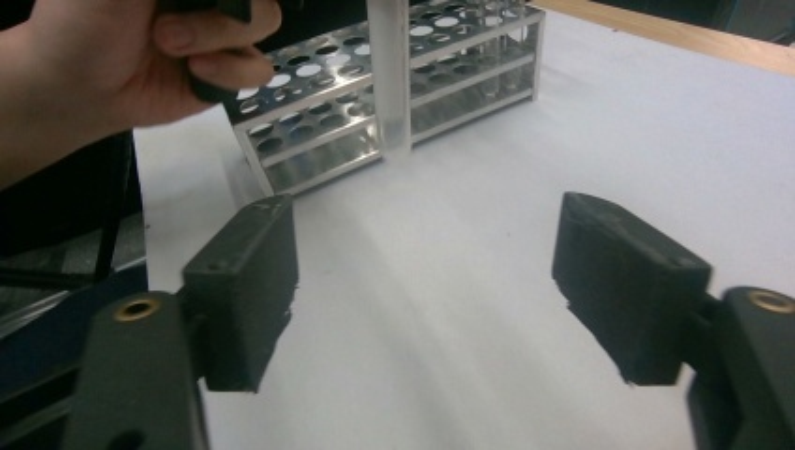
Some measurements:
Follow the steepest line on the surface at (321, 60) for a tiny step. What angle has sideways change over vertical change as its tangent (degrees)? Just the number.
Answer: 88
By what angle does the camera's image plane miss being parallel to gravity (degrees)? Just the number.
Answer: 44
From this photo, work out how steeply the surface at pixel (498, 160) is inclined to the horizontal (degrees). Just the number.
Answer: 0
